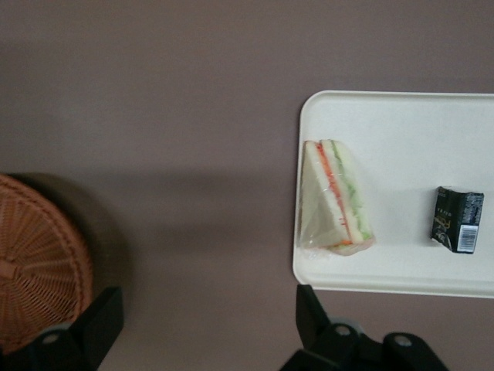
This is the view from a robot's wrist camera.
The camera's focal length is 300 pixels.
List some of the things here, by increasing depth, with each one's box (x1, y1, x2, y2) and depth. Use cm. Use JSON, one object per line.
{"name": "wrapped sandwich", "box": [299, 140, 374, 255], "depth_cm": 31.8}
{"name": "small black box", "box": [431, 187, 484, 254], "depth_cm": 34.4}
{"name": "white tray", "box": [293, 91, 494, 298], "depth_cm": 38.9}
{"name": "brown wicker basket", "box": [0, 175, 93, 354], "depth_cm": 43.1}

